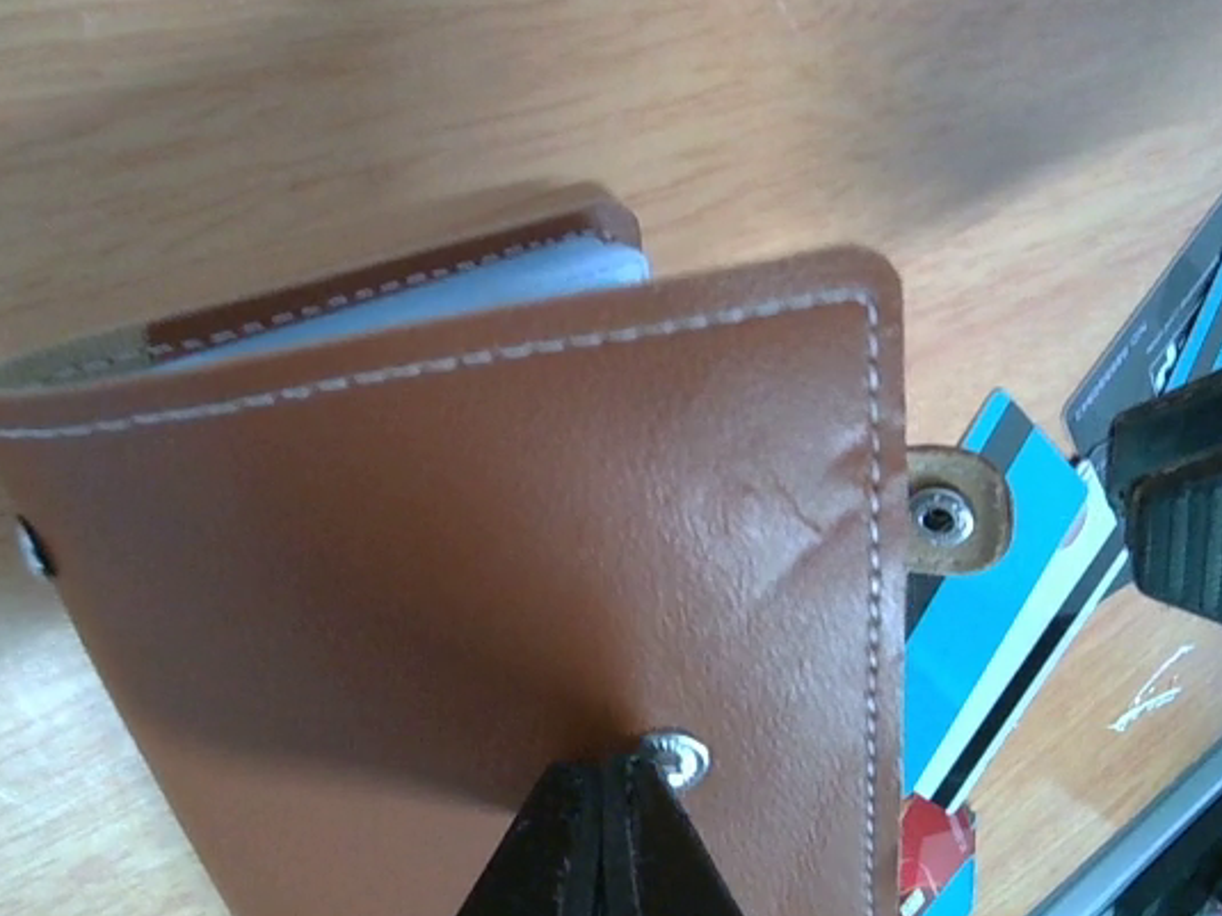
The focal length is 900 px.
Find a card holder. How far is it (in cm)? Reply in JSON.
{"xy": [378, 572], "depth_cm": 8.1}
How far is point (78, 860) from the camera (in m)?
0.105
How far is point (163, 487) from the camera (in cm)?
7.6
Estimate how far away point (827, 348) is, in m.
0.076
